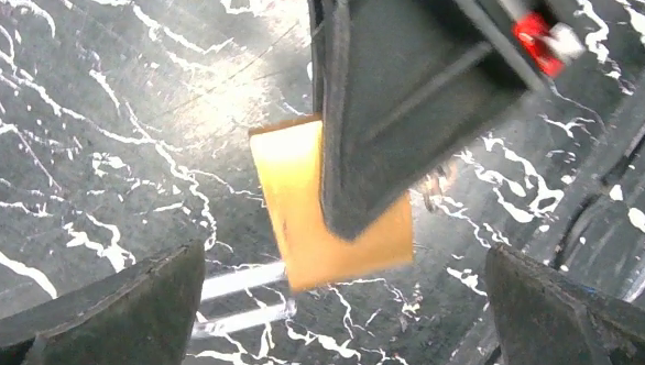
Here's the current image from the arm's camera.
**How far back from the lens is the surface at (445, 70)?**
Close to 13.7 centimeters.

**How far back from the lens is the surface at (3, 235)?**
Close to 31.9 centimeters.

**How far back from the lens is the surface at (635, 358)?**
Close to 6.9 centimeters.

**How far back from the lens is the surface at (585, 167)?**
Close to 36.2 centimeters.

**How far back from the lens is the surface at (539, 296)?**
Close to 10.5 centimeters.

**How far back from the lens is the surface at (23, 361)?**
Close to 7.0 centimeters.

